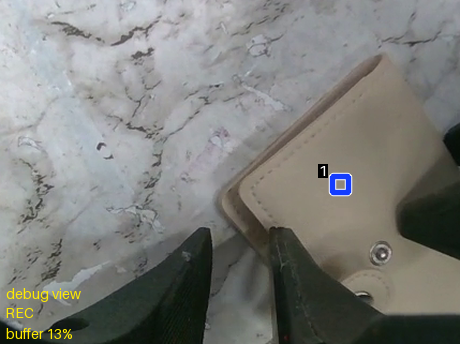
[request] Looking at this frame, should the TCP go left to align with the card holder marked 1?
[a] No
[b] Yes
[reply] a
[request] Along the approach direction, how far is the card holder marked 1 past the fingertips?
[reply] 2 cm
